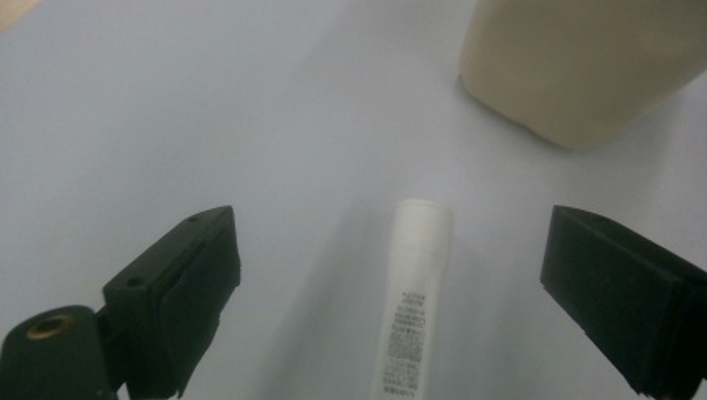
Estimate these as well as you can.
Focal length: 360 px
Please tell me the depth of the point at [507, 205] as seen from the camera. Report lengths in millimetres. Just the number.
Answer: 169
Please tell me the depth of the point at [79, 207] as seen from the camera. Report lengths in millimetres. Just the number.
Answer: 170
Please tell me the depth of the point at [626, 202] as seen from the camera. Report lengths in millimetres. Just the number.
Answer: 169
Please tell me the depth of the point at [310, 55] as seen from the camera. Report lengths in millimetres. Just the number.
Answer: 199
Please tell me the depth of the point at [269, 35] as seen from the camera. Report lengths in millimetres. Just the number.
Answer: 204
Please tell me the depth of the point at [369, 329] as seen from the camera. Report lengths in millimetres. Just the number.
Answer: 152
